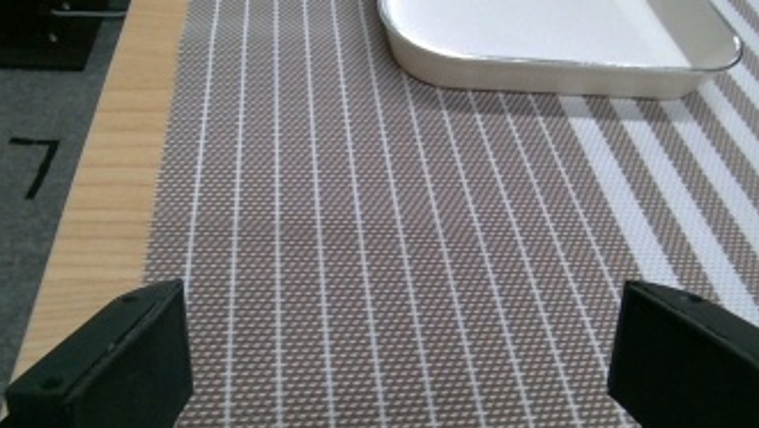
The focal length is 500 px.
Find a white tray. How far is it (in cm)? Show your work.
Location: (560, 44)
Endpoints: (392, 49), (741, 49)
Size in the image = 741 - 392 = 349 px
True size ≈ 14.4 cm
Depth = focal length × true size / size in the image = 500 × 14.4 / 349 = 20.6 cm
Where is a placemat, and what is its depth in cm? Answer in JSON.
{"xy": [387, 251], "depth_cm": 15.3}
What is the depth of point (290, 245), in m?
0.151
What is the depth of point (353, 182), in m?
0.167
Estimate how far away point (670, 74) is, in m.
0.191
